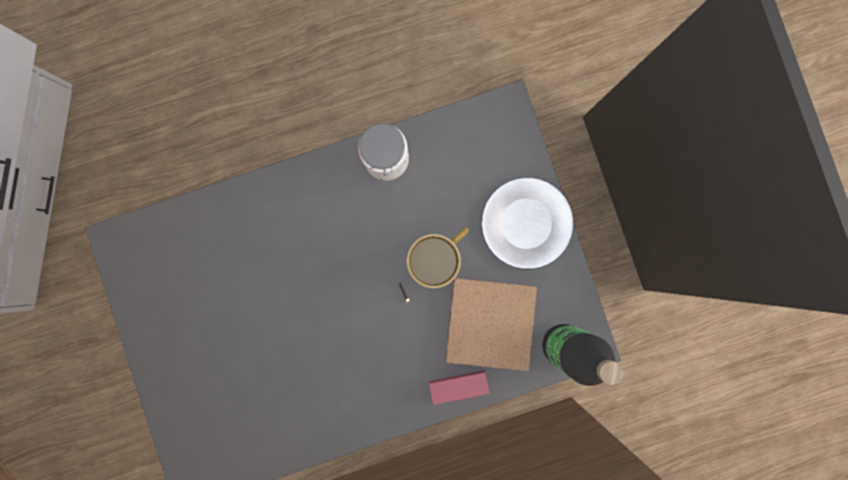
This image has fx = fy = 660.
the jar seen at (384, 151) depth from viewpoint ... 1050 mm
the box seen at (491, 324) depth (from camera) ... 1145 mm
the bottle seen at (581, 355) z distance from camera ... 949 mm
